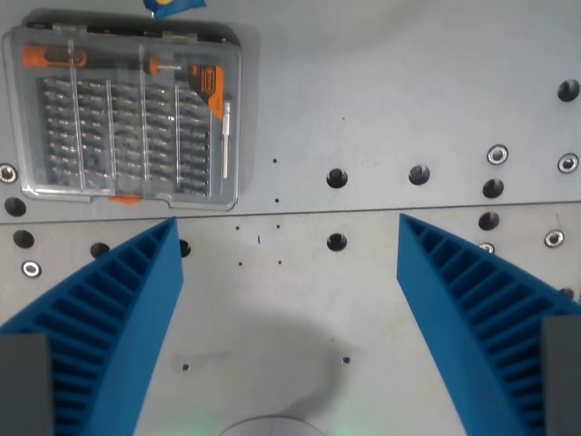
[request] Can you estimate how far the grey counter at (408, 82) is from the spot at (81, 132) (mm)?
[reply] 258
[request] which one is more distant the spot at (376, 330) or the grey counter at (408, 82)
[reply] spot at (376, 330)
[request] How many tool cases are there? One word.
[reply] One
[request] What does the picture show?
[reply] A clear case of screwdriver bits with orange and black tools lies on a grey metal surface with holes, seen between two blue gripper fingers.
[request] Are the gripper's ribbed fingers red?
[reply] No, they're blue.
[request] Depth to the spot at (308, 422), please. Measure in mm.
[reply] 570
